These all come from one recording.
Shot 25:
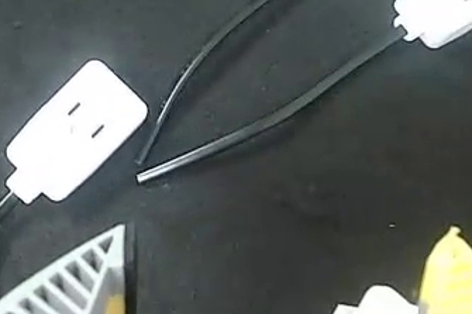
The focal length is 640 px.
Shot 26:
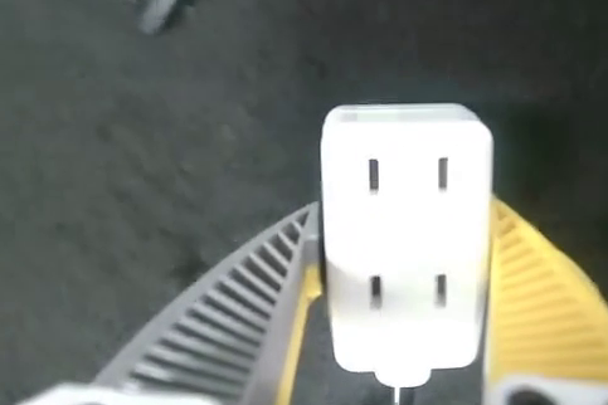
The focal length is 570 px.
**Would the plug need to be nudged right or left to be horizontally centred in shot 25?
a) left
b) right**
b

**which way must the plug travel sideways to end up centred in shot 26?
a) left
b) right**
a

